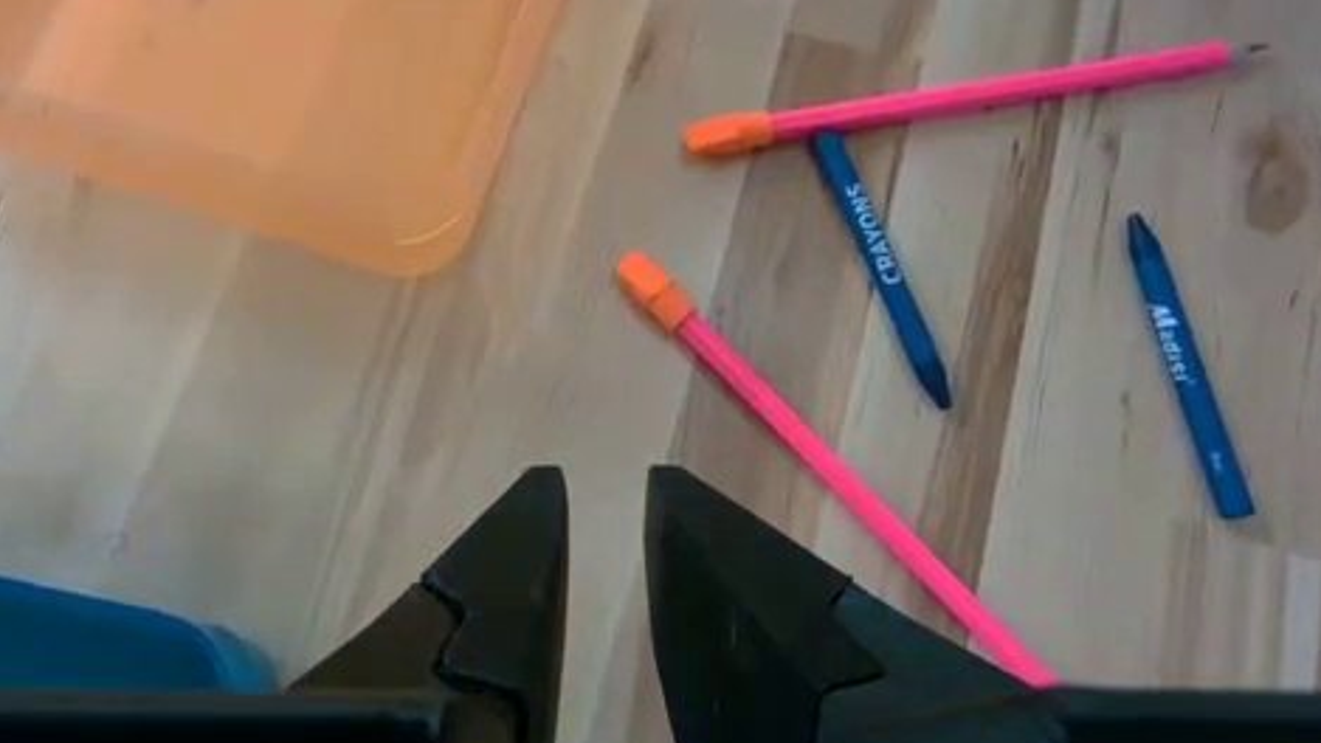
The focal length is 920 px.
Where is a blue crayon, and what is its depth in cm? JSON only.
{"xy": [1170, 327], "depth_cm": 25.1}
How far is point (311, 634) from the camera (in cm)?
23.5
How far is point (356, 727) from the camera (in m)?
0.04
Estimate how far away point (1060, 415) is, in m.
0.25
